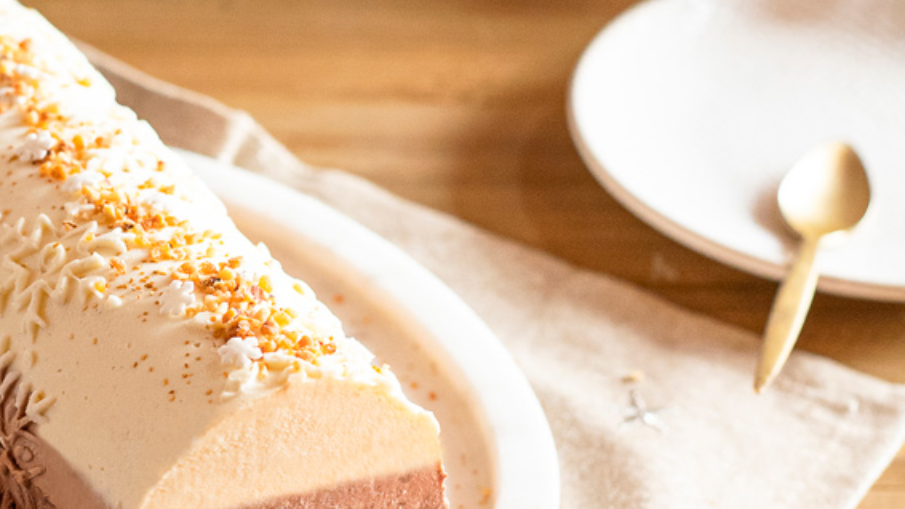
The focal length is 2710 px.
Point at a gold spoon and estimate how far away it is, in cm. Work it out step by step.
Pixel: (813, 220)
Opposite edges: (761, 389), (841, 143)
Span in pixels = sqrt((841 - 761)**2 + (389 - 143)**2) = 259 px
True span ~ 8.0 cm
Distance = focal length * true span / span in pixels = 2710 * 8.0 / 259 = 83.7 cm
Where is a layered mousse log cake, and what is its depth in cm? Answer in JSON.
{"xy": [88, 341], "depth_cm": 66.3}
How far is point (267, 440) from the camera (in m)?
0.64
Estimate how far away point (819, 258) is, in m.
0.82
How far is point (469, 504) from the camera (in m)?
0.72
